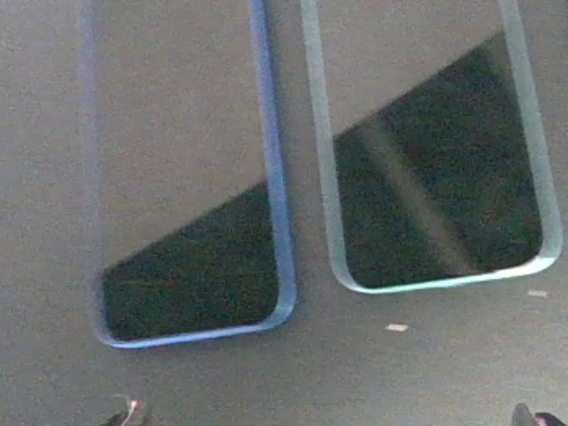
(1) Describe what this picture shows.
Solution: Two flat, rounded rectangular objects that look like phones, with shiny faces that are part grey and part black, rest on a plain grey surface with a couple of small pale flecks near them.
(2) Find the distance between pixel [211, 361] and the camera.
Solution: Approximately 222 mm.
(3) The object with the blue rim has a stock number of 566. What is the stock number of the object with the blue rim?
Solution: Its stock number is 566.
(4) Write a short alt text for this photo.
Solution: Two phone-shaped objects with coloured rims lie side by side on a dark grey surface.
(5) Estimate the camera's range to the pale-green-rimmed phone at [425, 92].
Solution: Estimated at 220 mm.
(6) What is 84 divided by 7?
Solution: 84 divided by 7 is 12.
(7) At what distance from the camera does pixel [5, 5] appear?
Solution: It's about 282 mm away.
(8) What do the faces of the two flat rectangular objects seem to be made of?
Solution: They seem to be made of glass or a glossy, glass-like plastic.
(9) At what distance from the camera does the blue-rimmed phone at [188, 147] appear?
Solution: The depth is 244 mm.
